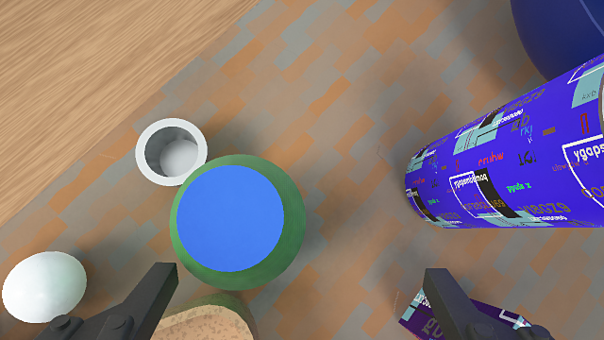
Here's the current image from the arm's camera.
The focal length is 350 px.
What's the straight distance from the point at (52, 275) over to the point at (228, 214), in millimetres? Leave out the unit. 117
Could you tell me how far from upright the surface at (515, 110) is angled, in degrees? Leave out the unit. 1
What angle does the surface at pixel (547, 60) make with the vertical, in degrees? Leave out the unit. 22
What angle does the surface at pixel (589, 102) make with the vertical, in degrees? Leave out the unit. 0
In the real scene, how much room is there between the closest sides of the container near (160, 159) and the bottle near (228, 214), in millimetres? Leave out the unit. 10
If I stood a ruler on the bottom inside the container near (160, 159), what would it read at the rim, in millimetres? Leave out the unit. 21
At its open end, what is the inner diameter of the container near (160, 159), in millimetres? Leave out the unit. 27
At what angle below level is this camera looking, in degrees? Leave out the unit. 79
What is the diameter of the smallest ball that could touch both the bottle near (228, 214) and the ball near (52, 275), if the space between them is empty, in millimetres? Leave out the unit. 58
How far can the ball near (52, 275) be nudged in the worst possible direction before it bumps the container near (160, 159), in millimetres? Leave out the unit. 53
